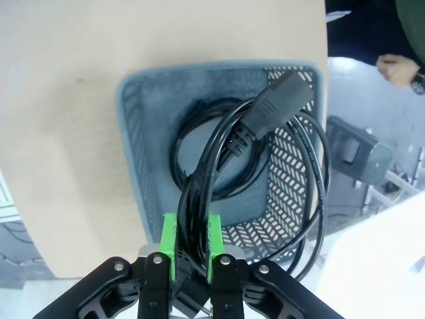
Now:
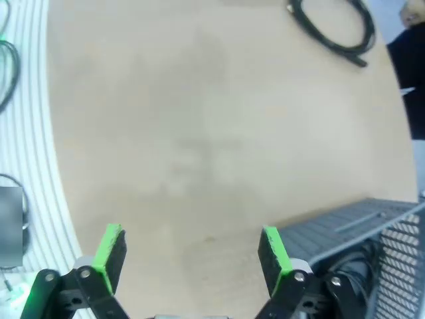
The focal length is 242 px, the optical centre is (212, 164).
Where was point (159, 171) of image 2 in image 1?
[46, 19]
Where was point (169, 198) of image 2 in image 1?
[50, 41]
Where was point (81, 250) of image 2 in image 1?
out of view
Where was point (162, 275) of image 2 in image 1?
[39, 116]
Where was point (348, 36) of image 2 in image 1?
out of view
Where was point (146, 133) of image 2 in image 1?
out of view
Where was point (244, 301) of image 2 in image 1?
[110, 150]
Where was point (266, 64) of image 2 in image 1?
out of view
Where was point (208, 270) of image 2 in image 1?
[77, 111]
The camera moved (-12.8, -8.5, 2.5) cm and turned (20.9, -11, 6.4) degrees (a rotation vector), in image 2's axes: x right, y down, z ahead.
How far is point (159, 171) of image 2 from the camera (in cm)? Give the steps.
In image 1: (46, 19)
Lens distortion: too large to triangulate
Estimated depth ≈ 31.0 cm
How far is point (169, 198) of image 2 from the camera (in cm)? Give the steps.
In image 1: (50, 41)
Lens distortion: too large to triangulate
Estimated depth ≈ 31.1 cm
